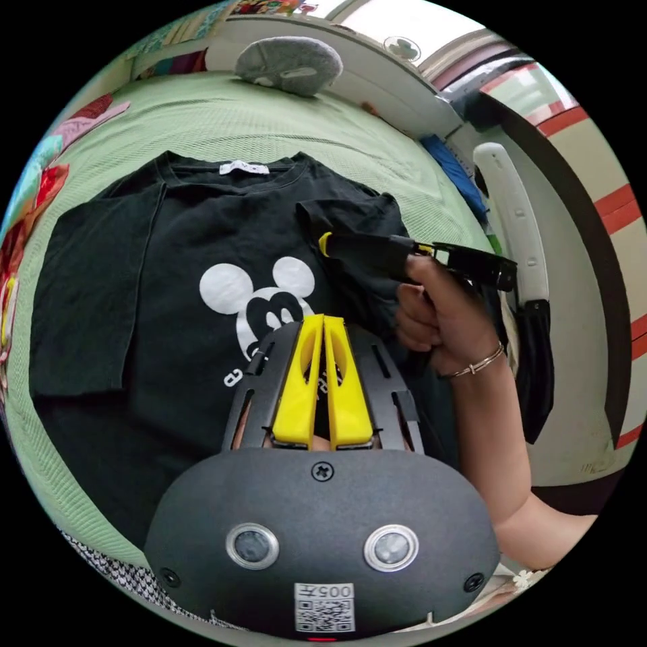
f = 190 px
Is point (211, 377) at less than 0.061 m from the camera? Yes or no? no
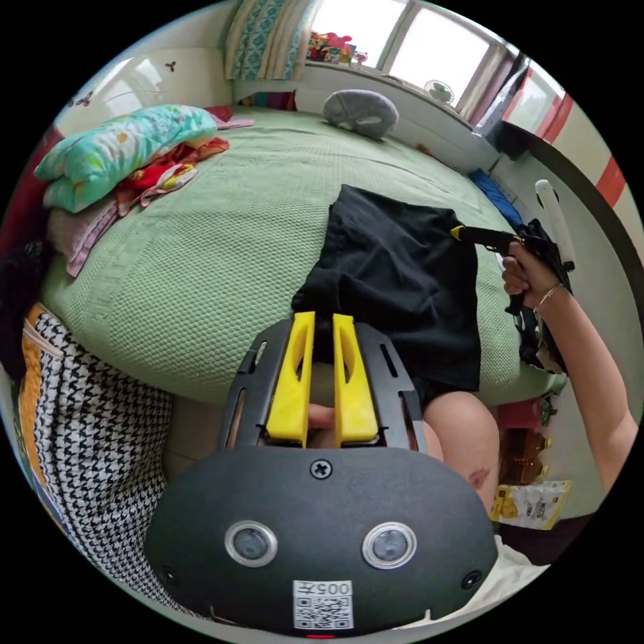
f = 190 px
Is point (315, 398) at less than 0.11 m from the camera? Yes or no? no
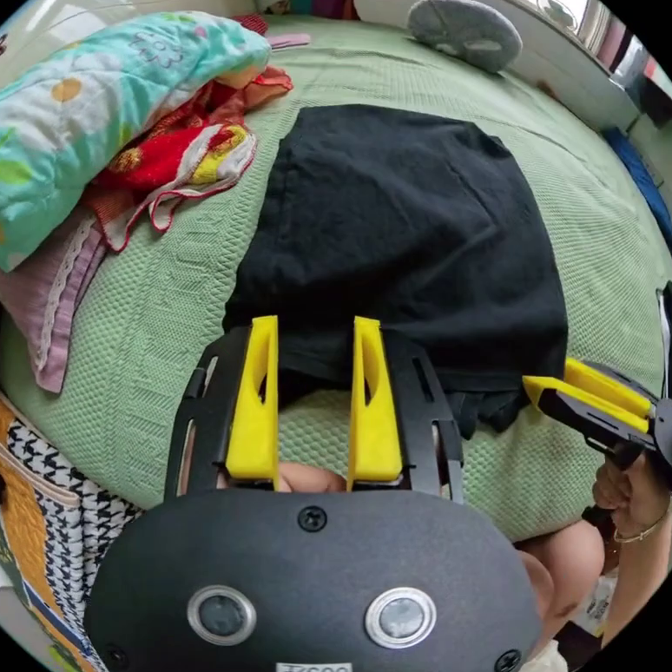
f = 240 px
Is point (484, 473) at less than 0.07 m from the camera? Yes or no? no
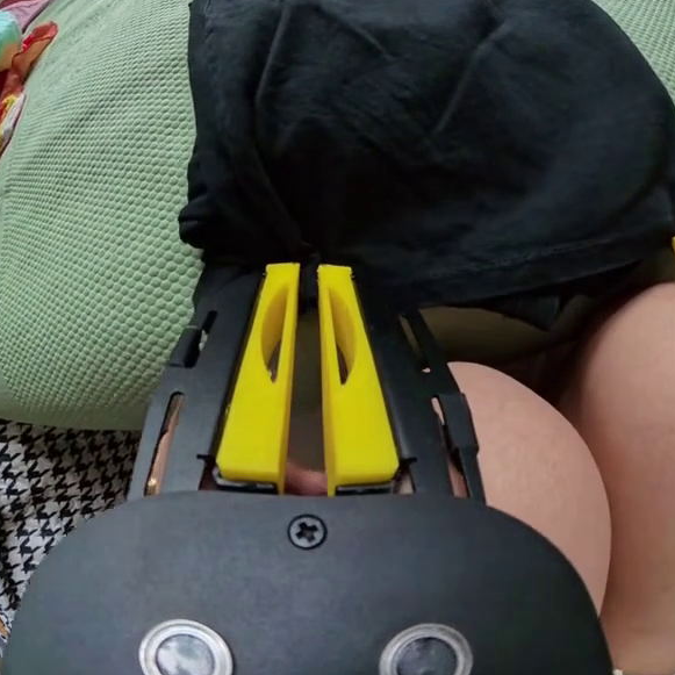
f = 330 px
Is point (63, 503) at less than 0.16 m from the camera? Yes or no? no
